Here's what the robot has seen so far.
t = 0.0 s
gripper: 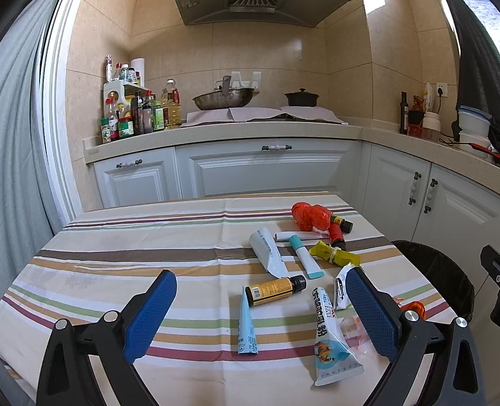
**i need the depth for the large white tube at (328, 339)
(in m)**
Maybe 0.144 metres.

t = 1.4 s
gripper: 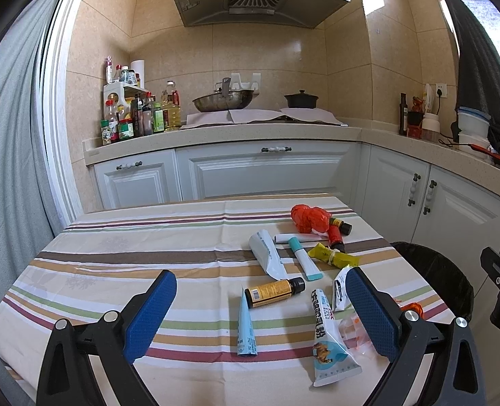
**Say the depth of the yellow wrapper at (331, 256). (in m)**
About 0.272 metres from the camera.

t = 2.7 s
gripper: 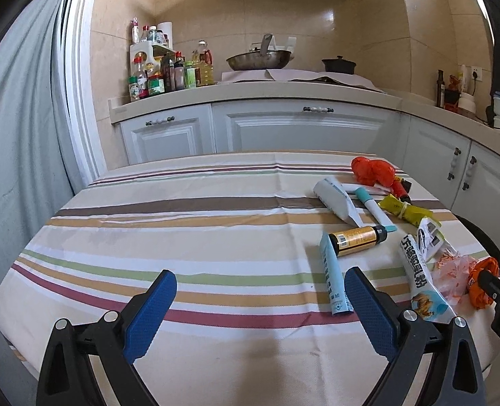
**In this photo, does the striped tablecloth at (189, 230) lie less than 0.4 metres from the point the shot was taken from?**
yes

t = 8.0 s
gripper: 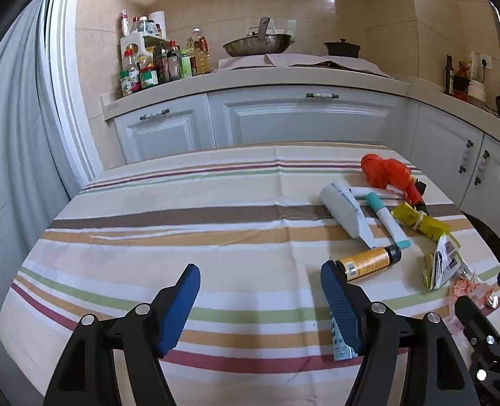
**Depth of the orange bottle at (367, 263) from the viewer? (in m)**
Its depth is about 0.149 metres.

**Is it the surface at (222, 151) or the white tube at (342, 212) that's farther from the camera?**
It's the surface at (222, 151).

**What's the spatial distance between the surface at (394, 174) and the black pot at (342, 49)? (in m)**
0.883 metres or so.

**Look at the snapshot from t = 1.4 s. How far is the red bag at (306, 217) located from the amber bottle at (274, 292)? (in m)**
My estimate is 0.168 metres.

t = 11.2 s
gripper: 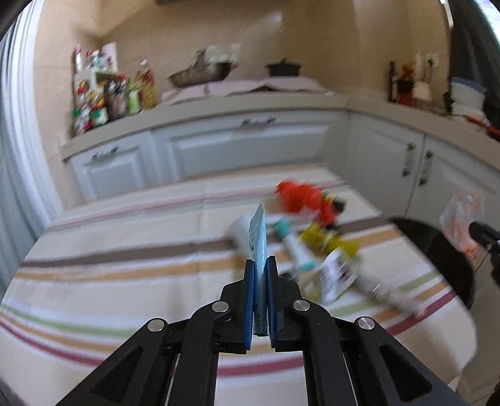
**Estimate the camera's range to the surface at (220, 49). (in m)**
0.938 metres or so.

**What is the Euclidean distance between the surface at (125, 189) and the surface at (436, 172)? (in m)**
Best guess: 1.091 metres.

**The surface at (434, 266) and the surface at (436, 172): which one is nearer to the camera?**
The surface at (434, 266) sits closer.

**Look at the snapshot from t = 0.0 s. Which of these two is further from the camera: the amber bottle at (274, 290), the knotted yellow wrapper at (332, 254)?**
The knotted yellow wrapper is deeper.

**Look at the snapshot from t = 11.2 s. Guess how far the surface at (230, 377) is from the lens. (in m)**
It's 0.129 metres away.

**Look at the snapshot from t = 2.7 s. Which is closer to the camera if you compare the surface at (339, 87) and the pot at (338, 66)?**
I'd say the surface at (339, 87).

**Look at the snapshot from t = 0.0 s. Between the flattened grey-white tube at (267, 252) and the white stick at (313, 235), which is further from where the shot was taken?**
I think the white stick.

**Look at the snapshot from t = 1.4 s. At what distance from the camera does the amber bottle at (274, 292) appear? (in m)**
0.220 metres, roughly.

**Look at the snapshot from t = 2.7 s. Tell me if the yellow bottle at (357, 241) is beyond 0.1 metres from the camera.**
yes

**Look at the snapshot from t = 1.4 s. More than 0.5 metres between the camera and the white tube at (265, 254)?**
no

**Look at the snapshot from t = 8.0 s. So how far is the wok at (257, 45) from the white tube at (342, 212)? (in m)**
roughly 0.815 metres

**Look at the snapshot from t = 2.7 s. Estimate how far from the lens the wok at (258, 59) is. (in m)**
Maybe 0.757 metres.

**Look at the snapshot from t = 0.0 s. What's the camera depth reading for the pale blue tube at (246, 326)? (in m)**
The camera is 0.179 metres from the pale blue tube at (246, 326).

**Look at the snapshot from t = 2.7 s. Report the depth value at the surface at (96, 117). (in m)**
0.570 metres.

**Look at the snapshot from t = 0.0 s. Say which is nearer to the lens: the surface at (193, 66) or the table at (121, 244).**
Looks like the table at (121, 244).

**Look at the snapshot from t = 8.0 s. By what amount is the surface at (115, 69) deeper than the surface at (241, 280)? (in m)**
0.447 metres.

